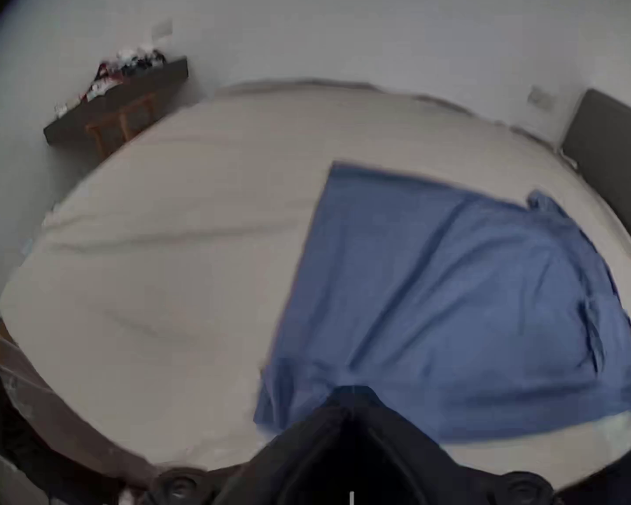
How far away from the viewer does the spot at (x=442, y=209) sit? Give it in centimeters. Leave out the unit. 37.1
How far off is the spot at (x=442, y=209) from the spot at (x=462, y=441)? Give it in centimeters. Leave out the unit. 33.9
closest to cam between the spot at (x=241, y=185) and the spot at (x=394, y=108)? spot at (x=241, y=185)
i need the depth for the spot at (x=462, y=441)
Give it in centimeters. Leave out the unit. 15.0
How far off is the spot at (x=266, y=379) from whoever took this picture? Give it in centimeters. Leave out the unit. 20.4
